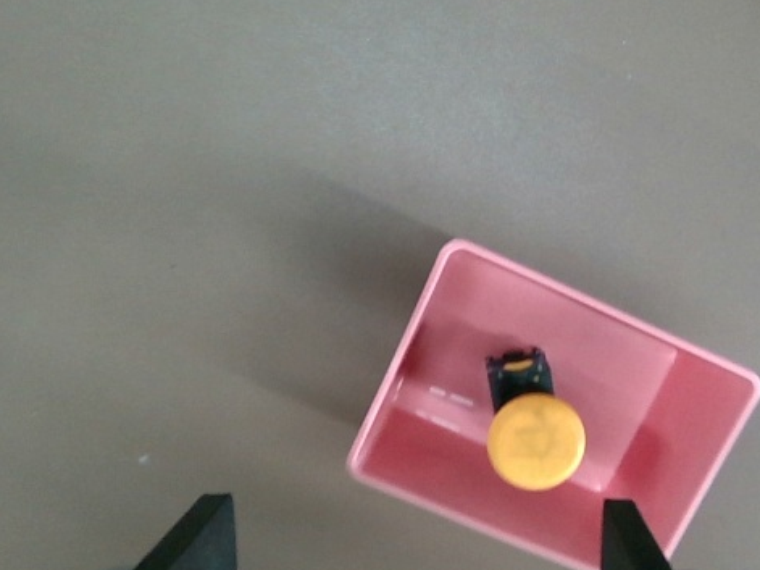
1. Going by the photo, to move the yellow button located at (534, 441) to where the pink bin located at (415, 383) is, would you go right or left?
Left
2. Assess: does a 0.07 m forward motion of the gripper leave the fingertips short of the pink bin located at (415, 383)?
Yes
